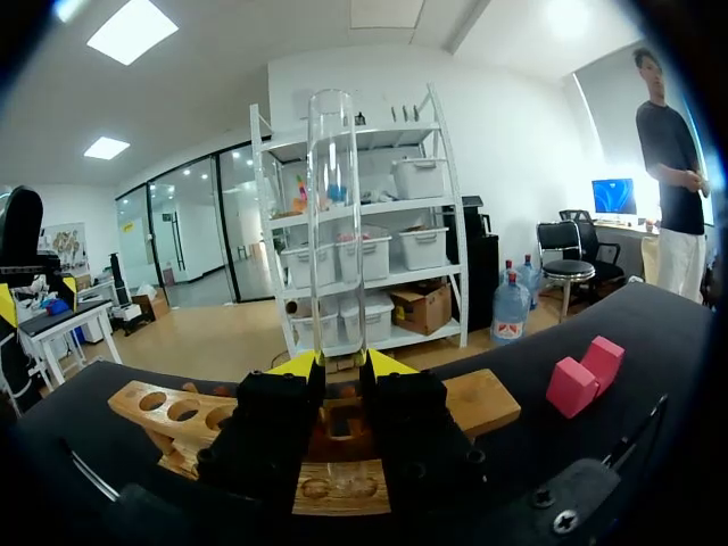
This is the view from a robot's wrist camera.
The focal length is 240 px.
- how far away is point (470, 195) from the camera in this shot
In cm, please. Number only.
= 170.1
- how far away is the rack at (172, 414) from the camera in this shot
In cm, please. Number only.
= 8.8
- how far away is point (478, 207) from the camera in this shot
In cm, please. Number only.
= 164.1
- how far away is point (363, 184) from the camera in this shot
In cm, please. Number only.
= 174.9
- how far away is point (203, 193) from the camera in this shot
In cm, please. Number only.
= 315.2
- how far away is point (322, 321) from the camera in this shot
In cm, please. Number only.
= 9.7
